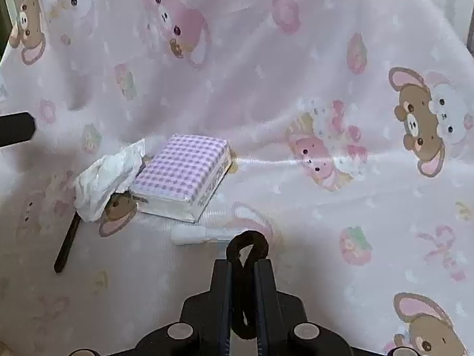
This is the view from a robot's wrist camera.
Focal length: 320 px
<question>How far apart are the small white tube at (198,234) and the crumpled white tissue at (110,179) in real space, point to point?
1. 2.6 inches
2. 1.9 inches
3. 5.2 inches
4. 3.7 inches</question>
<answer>4</answer>
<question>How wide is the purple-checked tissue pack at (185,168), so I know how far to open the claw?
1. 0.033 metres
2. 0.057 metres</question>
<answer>2</answer>
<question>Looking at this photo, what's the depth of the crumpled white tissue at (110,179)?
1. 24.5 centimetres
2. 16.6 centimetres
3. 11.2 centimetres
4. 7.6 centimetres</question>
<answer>1</answer>
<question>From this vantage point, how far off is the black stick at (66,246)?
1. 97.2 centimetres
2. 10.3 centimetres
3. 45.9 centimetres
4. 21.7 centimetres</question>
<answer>4</answer>
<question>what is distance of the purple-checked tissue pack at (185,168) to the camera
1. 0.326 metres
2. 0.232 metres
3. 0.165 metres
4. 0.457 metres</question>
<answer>2</answer>
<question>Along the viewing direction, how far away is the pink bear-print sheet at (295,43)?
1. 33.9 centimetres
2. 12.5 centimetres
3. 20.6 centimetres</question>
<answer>3</answer>
